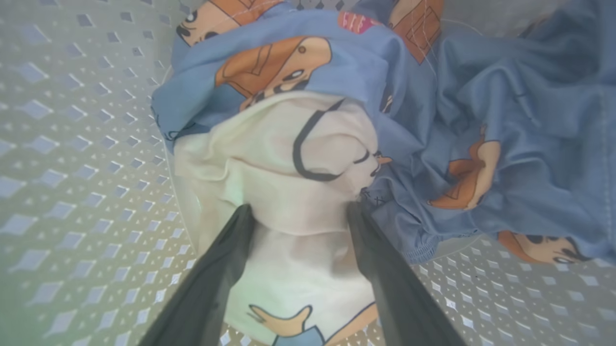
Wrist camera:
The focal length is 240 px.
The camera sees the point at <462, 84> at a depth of 99 millimeters.
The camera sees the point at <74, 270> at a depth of 81 millimeters.
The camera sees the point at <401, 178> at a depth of 127 millimeters.
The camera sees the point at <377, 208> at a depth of 150 millimeters.
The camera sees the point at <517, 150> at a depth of 87 millimeters.
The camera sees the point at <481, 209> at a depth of 115 millimeters.
